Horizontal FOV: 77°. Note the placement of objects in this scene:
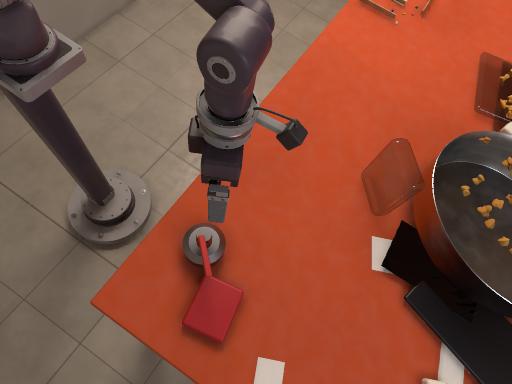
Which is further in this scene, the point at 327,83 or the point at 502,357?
the point at 327,83

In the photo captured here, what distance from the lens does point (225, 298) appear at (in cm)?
72.0

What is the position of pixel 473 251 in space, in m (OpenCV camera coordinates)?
(0.583, 0.159, 0.864)

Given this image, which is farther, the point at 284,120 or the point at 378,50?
the point at 378,50

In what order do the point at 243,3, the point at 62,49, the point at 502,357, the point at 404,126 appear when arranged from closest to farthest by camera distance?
the point at 243,3
the point at 62,49
the point at 502,357
the point at 404,126

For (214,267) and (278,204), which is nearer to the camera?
(214,267)

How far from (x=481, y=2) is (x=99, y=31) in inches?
79.13

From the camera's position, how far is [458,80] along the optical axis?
1.159 m

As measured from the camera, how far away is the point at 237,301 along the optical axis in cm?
72.1

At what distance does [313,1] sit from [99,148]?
72.64 inches

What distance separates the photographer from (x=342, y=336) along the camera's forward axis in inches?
29.15

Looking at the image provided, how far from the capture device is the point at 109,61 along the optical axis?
187.5 centimetres

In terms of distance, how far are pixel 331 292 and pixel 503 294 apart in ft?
1.477

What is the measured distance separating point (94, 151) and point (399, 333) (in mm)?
1539

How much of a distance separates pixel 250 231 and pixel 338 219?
0.241 m

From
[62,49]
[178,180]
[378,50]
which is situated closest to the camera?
[62,49]

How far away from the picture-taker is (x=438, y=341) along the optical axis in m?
0.767

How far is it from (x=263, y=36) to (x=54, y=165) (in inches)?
63.75

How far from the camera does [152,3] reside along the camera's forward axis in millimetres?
2123

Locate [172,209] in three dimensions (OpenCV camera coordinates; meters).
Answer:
(-0.209, 0.044, 0.808)

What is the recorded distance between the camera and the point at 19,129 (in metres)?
1.619

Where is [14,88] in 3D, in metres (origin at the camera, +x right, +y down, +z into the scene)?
(-0.440, -0.189, 0.588)

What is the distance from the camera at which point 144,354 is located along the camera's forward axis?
4.241 ft
